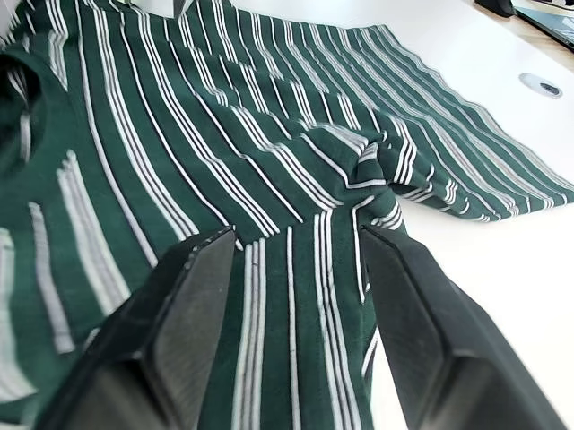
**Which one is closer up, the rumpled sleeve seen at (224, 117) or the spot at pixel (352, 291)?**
The spot at pixel (352, 291)

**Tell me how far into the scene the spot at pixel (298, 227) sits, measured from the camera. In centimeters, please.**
15.3 centimeters

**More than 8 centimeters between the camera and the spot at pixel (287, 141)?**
Yes

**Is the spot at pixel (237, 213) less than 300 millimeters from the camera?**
Yes

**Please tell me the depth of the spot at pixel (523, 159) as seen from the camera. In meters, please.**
0.242 meters

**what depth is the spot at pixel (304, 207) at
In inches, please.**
6.3 inches

